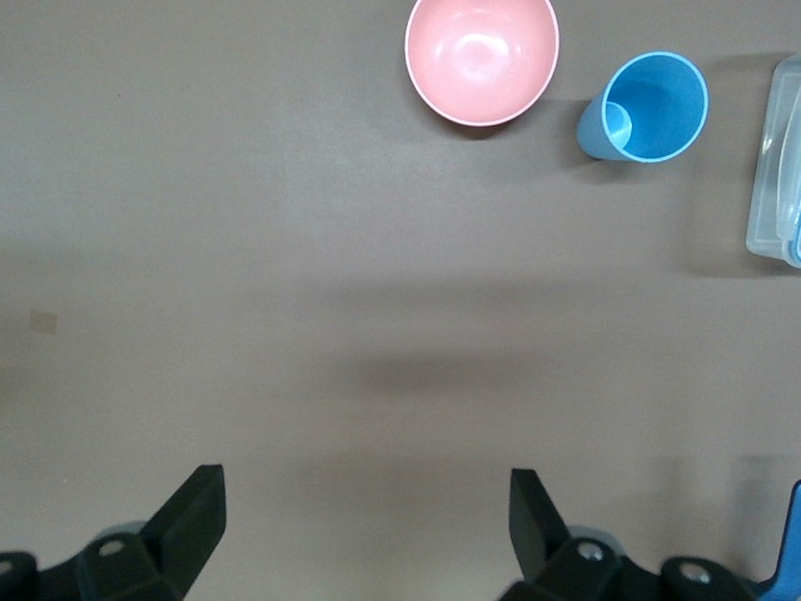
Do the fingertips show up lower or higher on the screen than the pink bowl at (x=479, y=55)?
Lower.

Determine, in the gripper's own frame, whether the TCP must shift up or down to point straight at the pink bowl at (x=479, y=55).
Up.

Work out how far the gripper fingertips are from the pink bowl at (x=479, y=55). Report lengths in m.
0.425 m.

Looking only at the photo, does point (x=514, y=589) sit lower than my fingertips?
Yes.

